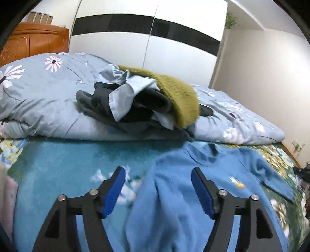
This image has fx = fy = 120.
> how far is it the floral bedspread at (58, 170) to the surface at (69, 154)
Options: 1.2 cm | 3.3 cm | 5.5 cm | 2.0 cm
5.5 cm
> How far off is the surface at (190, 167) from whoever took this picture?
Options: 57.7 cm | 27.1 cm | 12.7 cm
27.1 cm
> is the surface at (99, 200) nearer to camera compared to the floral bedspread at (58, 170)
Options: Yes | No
Yes
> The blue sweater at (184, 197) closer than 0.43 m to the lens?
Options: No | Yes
Yes
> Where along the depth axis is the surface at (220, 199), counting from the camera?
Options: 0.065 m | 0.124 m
0.065 m
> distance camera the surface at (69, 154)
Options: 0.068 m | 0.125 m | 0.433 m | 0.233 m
0.233 m
